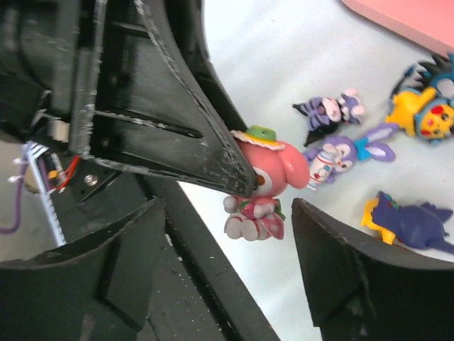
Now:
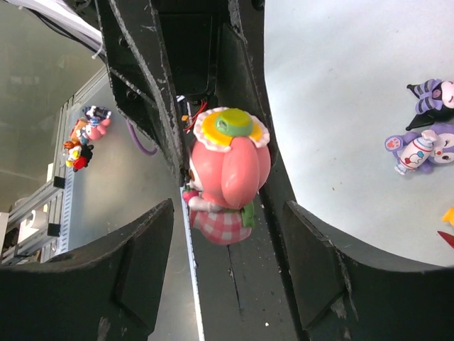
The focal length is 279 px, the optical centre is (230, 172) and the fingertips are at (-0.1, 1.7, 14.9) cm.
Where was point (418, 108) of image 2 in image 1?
[311, 125]
